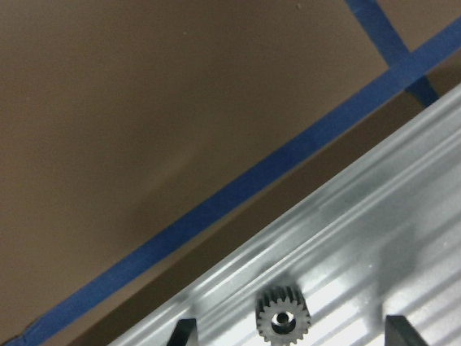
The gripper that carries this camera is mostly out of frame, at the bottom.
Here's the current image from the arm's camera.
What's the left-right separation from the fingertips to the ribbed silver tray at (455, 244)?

6.7 centimetres to the right.

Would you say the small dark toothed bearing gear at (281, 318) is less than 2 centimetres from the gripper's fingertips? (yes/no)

Yes.

